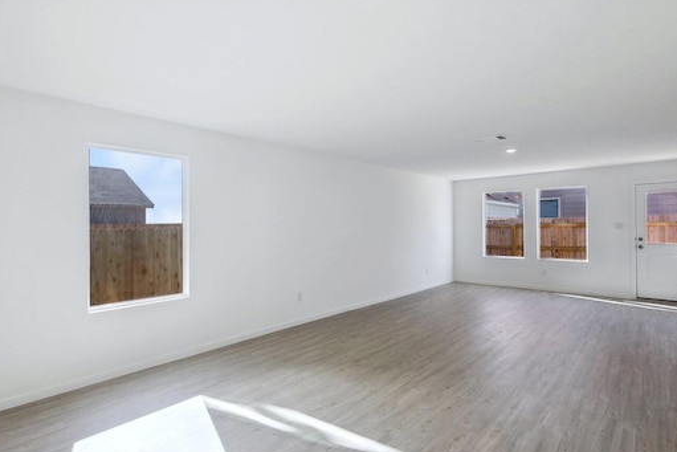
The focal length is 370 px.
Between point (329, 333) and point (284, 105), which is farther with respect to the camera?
point (329, 333)

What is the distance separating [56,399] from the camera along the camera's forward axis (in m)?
2.96

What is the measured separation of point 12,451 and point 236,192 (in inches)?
110

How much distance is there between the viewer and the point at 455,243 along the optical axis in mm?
8502

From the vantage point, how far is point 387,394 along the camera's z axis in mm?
2931

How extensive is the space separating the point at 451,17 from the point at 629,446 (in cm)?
264

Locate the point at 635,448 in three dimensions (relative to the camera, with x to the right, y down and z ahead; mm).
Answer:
(1737, 1301, 2137)

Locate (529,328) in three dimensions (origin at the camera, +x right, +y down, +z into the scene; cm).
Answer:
(243, 129, 466)

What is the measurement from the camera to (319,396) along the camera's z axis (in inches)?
115

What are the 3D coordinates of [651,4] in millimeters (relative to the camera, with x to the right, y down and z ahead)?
(1480, -1046, 1711)

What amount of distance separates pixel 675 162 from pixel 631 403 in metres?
5.13

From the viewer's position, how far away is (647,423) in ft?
7.88

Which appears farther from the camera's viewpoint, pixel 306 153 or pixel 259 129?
pixel 306 153

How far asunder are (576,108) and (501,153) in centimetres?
201

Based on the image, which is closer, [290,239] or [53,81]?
[53,81]

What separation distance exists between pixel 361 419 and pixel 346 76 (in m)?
2.39

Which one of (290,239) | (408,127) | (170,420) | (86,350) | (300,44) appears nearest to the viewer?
(300,44)

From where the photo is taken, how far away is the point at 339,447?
224cm

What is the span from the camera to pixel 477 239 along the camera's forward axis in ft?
26.7

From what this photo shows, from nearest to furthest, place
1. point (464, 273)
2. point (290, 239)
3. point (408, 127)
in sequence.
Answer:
point (408, 127)
point (290, 239)
point (464, 273)

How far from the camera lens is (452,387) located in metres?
3.02

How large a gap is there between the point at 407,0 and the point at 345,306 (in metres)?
4.70

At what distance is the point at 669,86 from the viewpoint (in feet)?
9.03
